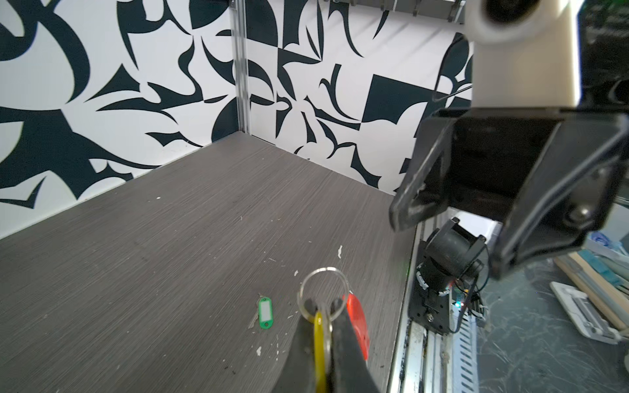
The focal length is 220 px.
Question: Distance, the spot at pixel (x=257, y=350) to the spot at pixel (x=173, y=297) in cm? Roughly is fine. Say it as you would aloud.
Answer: Seventeen centimetres

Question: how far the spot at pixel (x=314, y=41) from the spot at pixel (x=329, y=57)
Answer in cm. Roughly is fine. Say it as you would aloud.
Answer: Six centimetres

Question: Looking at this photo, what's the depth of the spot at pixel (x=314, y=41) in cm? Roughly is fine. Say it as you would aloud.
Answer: Sixty-five centimetres

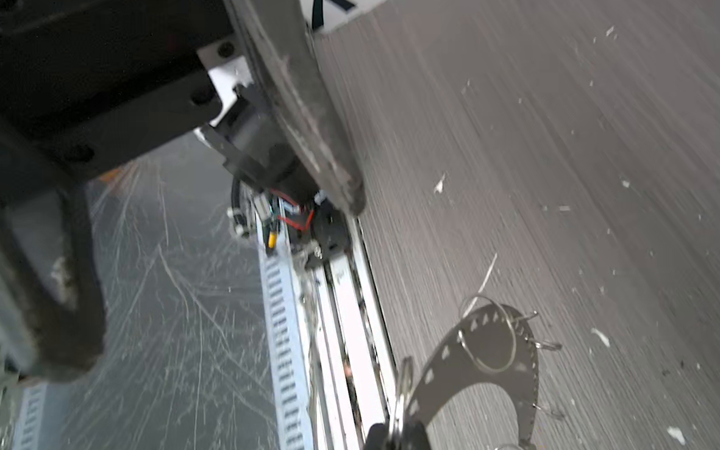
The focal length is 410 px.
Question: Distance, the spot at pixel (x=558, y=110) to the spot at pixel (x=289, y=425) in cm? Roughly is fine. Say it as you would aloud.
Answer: Forty centimetres

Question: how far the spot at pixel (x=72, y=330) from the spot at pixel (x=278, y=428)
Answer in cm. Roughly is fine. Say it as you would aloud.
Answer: Thirty-seven centimetres

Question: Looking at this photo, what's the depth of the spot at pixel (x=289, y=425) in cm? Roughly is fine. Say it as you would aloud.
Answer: Forty-one centimetres

